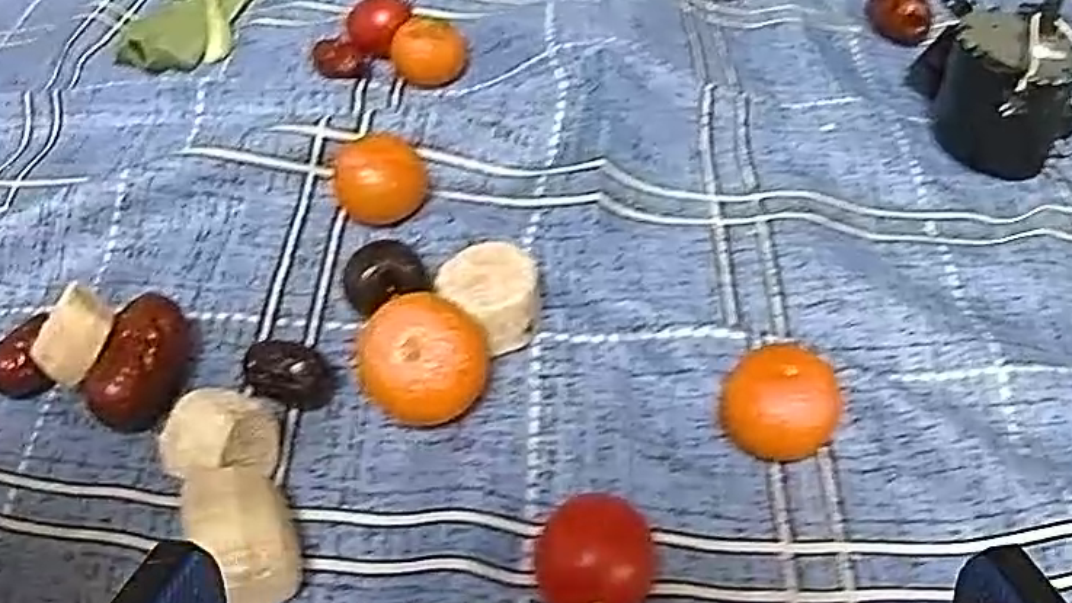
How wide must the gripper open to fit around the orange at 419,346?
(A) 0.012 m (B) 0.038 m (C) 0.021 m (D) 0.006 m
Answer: B
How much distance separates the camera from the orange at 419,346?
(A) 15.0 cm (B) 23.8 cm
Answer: B
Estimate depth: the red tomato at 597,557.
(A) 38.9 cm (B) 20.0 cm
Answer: B
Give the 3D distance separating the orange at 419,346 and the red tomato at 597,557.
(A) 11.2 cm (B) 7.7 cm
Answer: B
